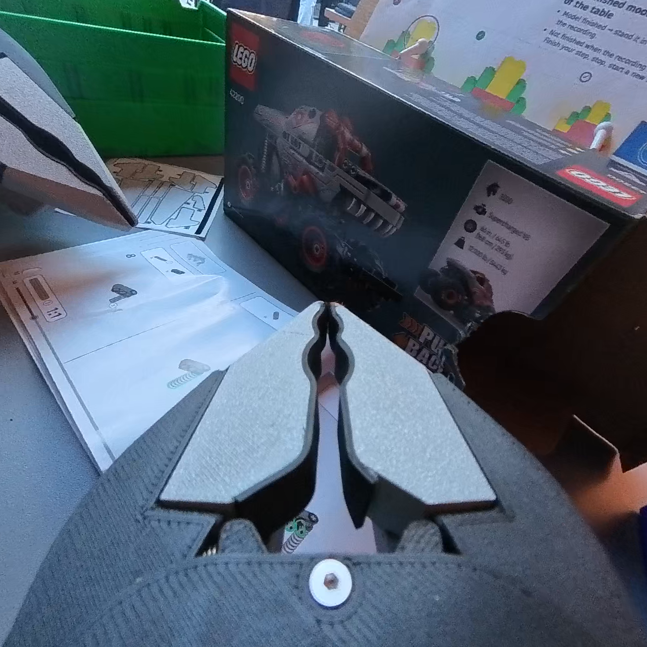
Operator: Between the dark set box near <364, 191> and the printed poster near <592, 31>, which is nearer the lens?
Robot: Pretty sure it's the dark set box.
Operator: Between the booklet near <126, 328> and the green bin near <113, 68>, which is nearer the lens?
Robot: Pretty sure it's the booklet.
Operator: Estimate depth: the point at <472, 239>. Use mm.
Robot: It's roughly 170 mm from the lens.
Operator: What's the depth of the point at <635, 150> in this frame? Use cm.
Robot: It's roughly 23 cm from the lens.
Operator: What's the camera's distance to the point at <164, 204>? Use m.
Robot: 0.32 m, roughly.
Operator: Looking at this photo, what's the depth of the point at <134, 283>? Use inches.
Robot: I'd estimate 9 in.
